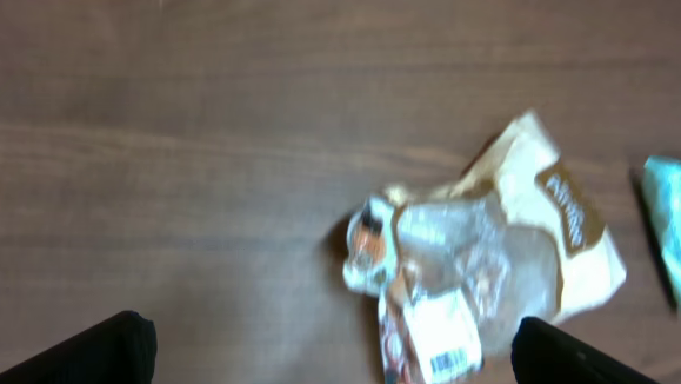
(1) Of the surface at column 291, row 35 and the surface at column 162, row 226, which has the smaller depth?
Solution: the surface at column 162, row 226
(2) Where along the depth axis is the surface at column 291, row 126, counting from the camera?
Solution: 27.6 cm
(3) the surface at column 276, row 167 further than 20 cm from cam
Write 1 for yes and 0 for no.
Solution: 1
(4) Give me the depth of the surface at column 553, row 298.
Solution: 27.3 cm
(5) Compute the norm of the vector from the surface at column 276, row 167 to the surface at column 291, row 126.
Solution: 3.3 cm
(6) i need the depth for the surface at column 296, row 21
Solution: 30.2 cm
(7) Please tell me the depth of the surface at column 646, row 249 as seen from the camera.
Solution: 32.5 cm
